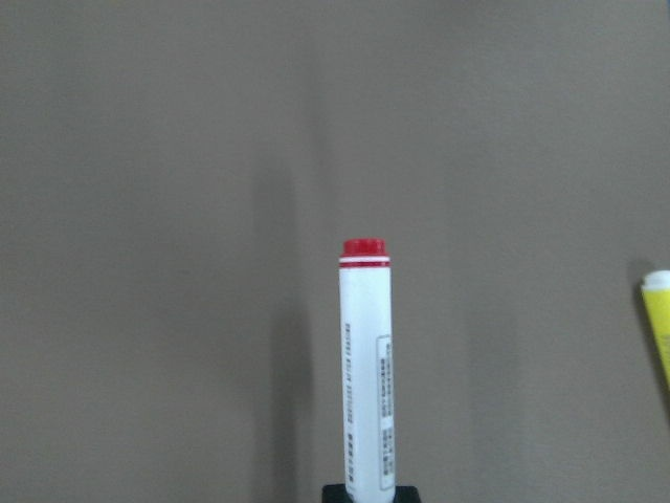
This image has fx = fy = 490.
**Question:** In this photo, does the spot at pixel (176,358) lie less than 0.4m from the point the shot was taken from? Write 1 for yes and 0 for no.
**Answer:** 1

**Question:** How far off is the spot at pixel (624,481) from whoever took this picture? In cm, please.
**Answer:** 21.1

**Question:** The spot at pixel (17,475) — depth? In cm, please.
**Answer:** 19.8

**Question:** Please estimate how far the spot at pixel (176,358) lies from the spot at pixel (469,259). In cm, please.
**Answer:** 13.1

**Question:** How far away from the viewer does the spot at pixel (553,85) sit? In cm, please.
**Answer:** 21.4

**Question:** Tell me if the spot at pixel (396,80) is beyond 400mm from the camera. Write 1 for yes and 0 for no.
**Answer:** 0

